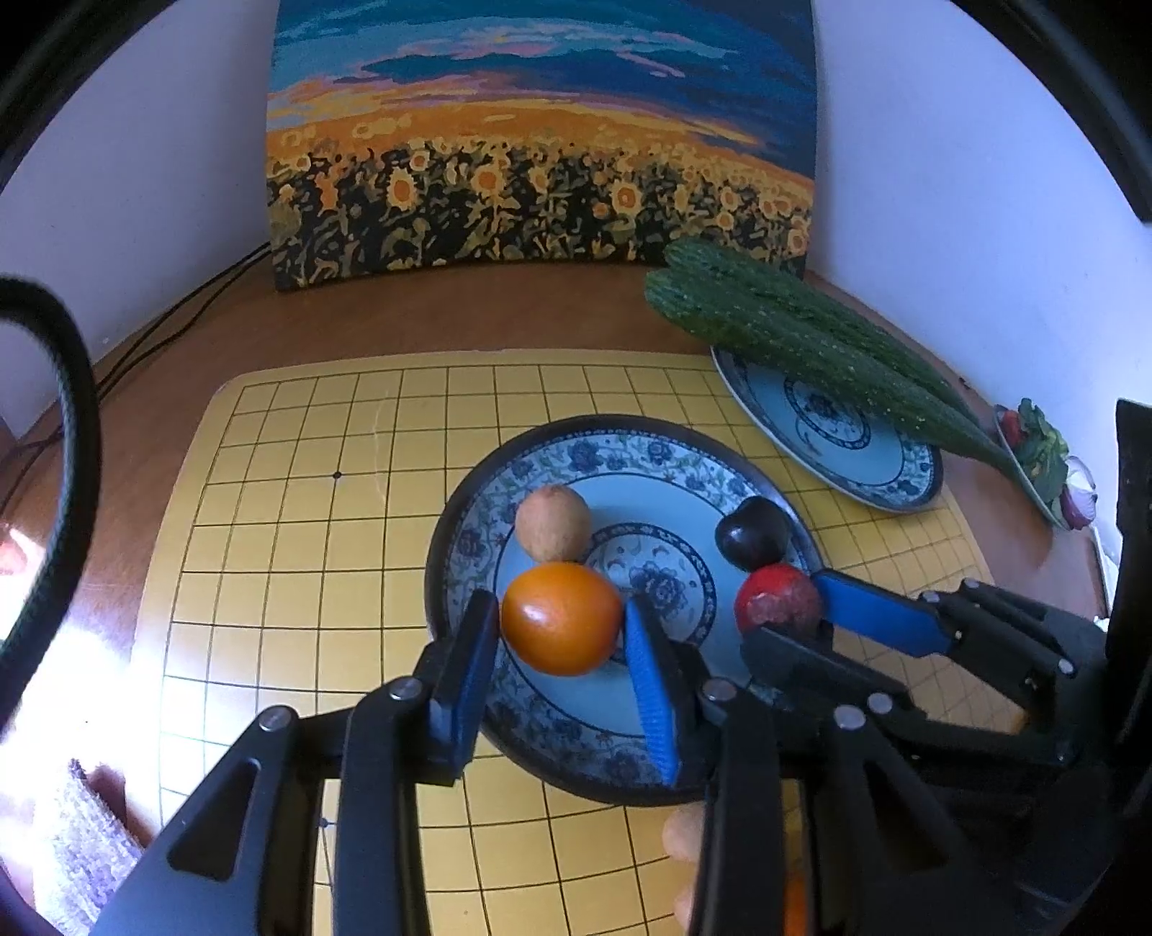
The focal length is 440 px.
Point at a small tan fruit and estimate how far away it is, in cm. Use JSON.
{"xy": [554, 518], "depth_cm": 13.8}
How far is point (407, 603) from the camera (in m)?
0.14
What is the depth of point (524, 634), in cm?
11.3
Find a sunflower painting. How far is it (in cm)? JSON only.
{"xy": [446, 131], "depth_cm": 22.7}
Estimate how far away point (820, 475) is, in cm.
17.7
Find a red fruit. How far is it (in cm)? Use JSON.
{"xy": [777, 596], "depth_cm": 12.6}
